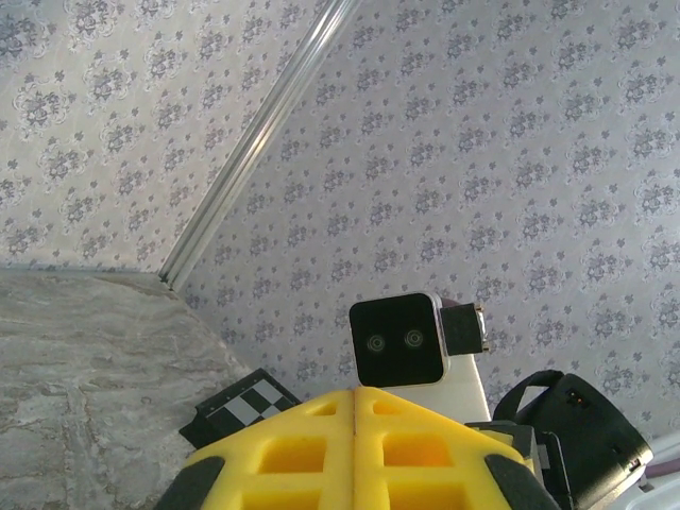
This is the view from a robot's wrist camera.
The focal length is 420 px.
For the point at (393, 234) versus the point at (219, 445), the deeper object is the point at (393, 234).
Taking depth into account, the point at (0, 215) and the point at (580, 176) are 850 millimetres apart.
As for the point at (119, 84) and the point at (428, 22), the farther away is the point at (428, 22).
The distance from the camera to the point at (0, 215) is 554 millimetres.
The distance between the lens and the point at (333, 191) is 804 millimetres.
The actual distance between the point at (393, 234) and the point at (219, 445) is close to 706 millimetres.
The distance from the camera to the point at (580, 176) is 662 millimetres.
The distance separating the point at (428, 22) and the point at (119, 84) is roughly 537 millimetres.
